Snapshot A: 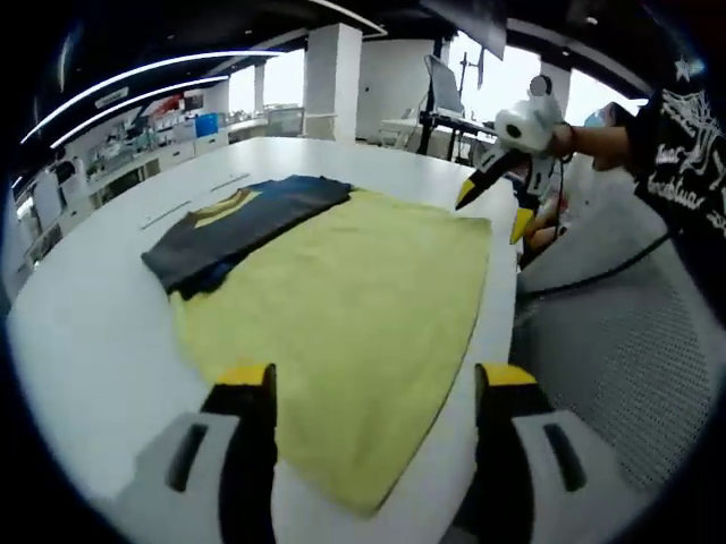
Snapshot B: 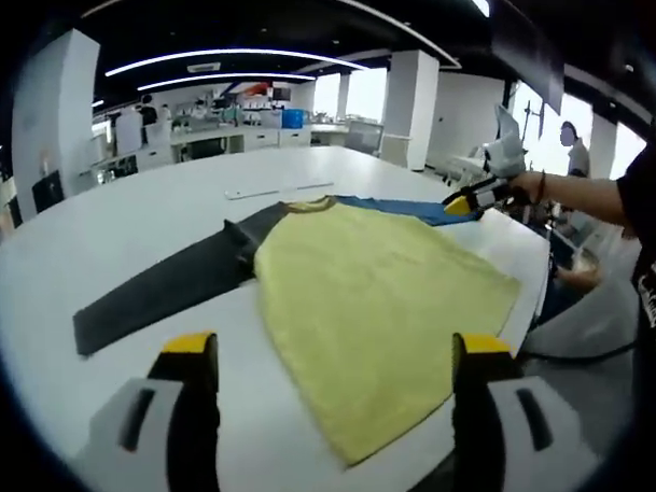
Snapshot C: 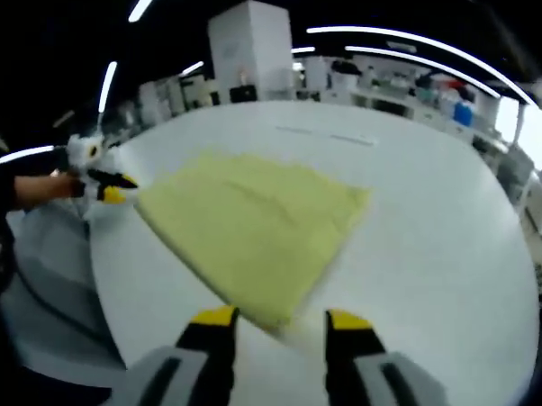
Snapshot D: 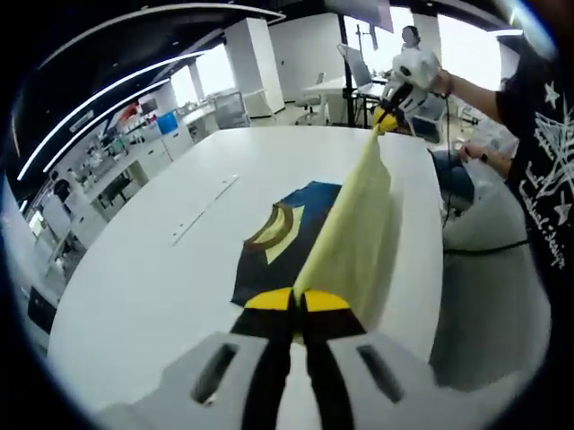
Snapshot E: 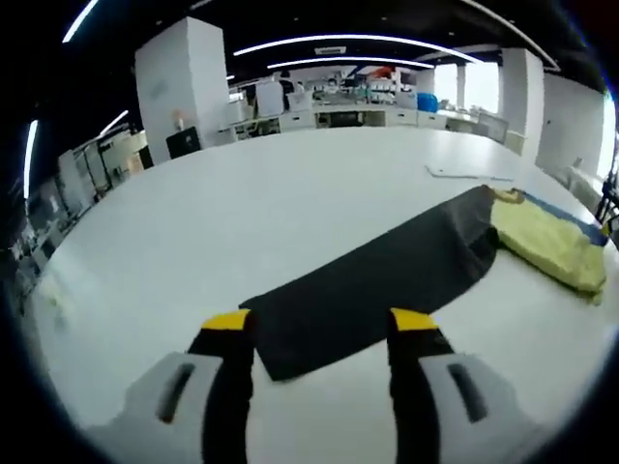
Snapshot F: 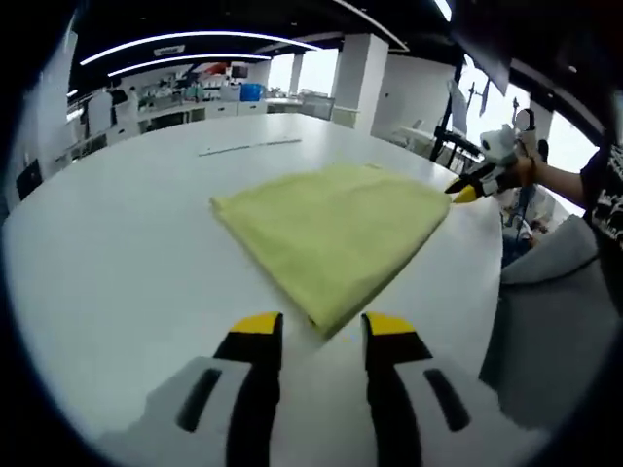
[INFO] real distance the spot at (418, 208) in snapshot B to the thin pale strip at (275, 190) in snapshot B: 36.5 centimeters.
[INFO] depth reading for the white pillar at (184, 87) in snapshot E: 155.7 centimeters.
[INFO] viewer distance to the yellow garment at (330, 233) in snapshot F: 23.1 centimeters.
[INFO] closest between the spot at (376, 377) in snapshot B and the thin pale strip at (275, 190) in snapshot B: The spot at (376, 377) in snapshot B.
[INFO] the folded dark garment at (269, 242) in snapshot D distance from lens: 37.3 centimeters.
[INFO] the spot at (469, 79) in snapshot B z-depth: 328.7 centimeters.
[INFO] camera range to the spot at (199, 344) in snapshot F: 10.9 centimeters.
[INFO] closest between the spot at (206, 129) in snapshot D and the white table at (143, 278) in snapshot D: The white table at (143, 278) in snapshot D.
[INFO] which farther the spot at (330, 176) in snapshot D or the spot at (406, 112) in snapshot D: The spot at (330, 176) in snapshot D.
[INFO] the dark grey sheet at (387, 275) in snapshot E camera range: 19.6 centimeters.
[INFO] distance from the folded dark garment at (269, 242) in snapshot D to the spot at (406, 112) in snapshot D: 36.6 centimeters.
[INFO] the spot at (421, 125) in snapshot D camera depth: 131.4 centimeters.
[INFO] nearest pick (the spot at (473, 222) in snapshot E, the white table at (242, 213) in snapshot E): The spot at (473, 222) in snapshot E.
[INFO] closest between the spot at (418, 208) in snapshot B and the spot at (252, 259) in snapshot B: The spot at (252, 259) in snapshot B.
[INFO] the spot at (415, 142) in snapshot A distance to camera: 231.8 centimeters.
